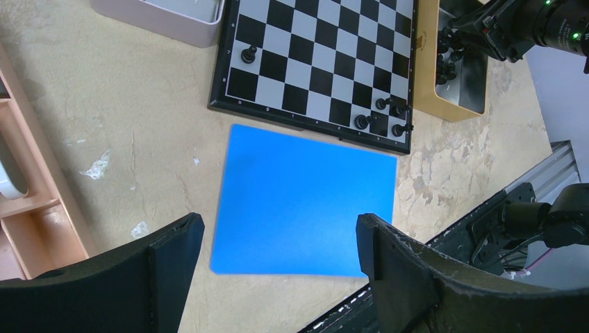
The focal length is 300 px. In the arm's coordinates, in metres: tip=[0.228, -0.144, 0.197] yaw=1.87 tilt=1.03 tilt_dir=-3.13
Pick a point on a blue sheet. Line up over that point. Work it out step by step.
Blue sheet: pixel (301, 183)
Going straight down, the gripper lands at: (214, 214)
Gap right in the picture: about 0.099 m
Gap up in the picture: about 0.035 m
Picture right, in the arm's axes = (cos(yaw), sin(yaw)) = (cos(1.87), sin(1.87)) = (-0.295, 0.956)
Picture up, in the arm's axes = (-sin(yaw), cos(yaw)) = (-0.956, -0.295)
Move = gap right * picture right + gap up * picture up = 0.099 * (-0.295, 0.956) + 0.035 * (-0.956, -0.295) = (-0.063, 0.084) m
Goal = tip + move = (0.228, -0.144) + (-0.063, 0.084) = (0.165, -0.060) m
Length of the move = sqrt((-0.063)^2 + 0.084^2) = 0.105 m
Lined up already (within 0.02 m)? 0.105 >= 0.02, so no
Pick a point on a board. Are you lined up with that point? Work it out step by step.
Board: pixel (334, 57)
Going straight down, the gripper lands at: (214, 214)
Gap right in the picture: about 0.136 m
Gap up in the picture: about 0.196 m
Picture right, in the arm's axes = (cos(yaw), sin(yaw)) = (cos(1.87), sin(1.87)) = (-0.295, 0.956)
Picture up, in the arm's axes = (-sin(yaw), cos(yaw)) = (-0.956, -0.295)
Move = gap right * picture right + gap up * picture up = 0.136 * (-0.295, 0.956) + 0.196 * (-0.956, -0.295) = (-0.227, 0.072) m
Goal = tip + move = (0.228, -0.144) + (-0.227, 0.072) = (0.001, -0.072) m
Length of the move = sqrt((-0.227)^2 + 0.072^2) = 0.238 m
Lined up (within 0.02 m)? 0.238 >= 0.02, so no
